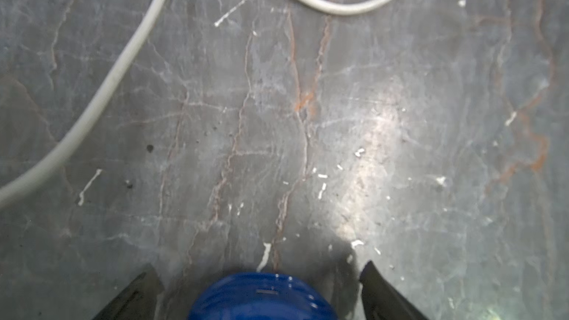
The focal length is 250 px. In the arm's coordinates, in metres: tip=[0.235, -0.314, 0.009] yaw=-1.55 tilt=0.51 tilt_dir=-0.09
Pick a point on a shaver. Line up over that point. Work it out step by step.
Shaver: pixel (261, 318)
Where the gripper would land: (257, 283)
Error right in the image ≈ 0.000 m
Error up in the image ≈ -0.002 m
Image right, in the arm's axes = (cos(yaw), sin(yaw)) = (cos(-1.55), sin(-1.55)) = (0.021, -1.000)
Image up, in the arm's axes = (-sin(yaw), cos(yaw)) = (1.000, 0.021)
Move = error right × image right + error up × image up = 0.000 × (0.021, -1.000) + (-0.002) × (1.000, 0.021) = (-0.002, 0.000) m
Goal = tip + move = (0.235, -0.314) + (-0.002, 0.000) = (0.233, -0.314) m
Distance to move = √((-0.002)² + 0.000²) = 0.002 m
Lined up to begin with (within 0.02 m)? 0.002 < 0.02, so yes
